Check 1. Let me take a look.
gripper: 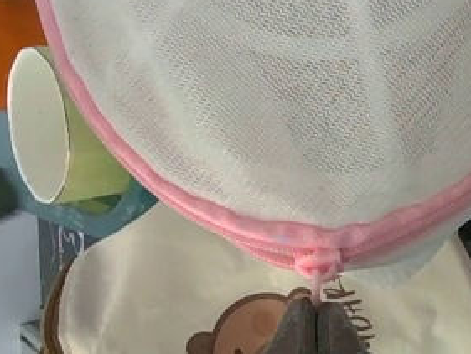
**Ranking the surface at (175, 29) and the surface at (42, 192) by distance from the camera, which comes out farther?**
surface at (42, 192)

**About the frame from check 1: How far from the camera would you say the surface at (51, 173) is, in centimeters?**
37.6

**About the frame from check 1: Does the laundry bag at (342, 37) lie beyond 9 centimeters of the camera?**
yes

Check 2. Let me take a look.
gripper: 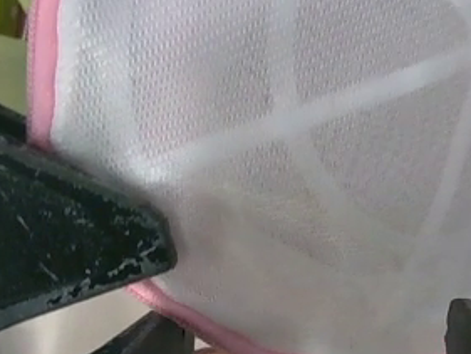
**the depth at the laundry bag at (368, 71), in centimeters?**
12.5

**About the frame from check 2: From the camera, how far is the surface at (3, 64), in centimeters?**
30.5

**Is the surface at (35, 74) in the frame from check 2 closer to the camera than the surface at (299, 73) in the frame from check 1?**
yes

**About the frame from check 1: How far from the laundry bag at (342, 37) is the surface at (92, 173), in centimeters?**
23.5

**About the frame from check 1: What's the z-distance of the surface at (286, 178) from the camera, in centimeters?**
14.3

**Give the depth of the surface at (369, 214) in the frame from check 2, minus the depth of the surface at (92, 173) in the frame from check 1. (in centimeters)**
-21.6

